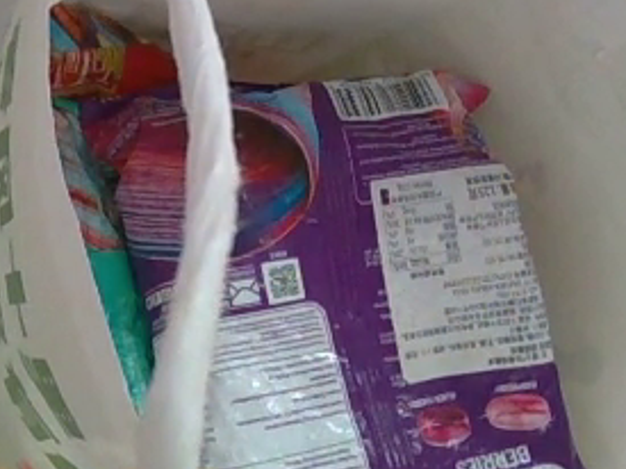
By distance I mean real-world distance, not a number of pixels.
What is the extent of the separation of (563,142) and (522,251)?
0.037 m

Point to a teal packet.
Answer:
(124, 317)

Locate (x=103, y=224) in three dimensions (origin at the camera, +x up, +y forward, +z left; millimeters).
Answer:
(3, 259, 62)

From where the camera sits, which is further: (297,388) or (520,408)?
(520,408)

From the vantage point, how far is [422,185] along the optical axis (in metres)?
0.268

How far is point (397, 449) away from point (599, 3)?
0.131 m

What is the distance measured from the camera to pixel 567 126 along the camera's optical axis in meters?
0.279

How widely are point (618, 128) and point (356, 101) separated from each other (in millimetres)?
73

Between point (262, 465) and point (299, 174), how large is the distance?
81mm

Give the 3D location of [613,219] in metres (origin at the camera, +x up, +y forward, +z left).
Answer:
(0.005, 0.279, -0.087)

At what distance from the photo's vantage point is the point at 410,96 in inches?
11.02

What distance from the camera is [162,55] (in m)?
0.286

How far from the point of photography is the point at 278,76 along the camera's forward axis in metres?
0.319

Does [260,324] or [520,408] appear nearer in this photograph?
[260,324]

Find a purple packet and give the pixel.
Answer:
(429, 294)

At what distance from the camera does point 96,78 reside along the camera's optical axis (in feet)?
0.895

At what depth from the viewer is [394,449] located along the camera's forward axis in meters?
0.256

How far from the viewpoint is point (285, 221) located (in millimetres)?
257
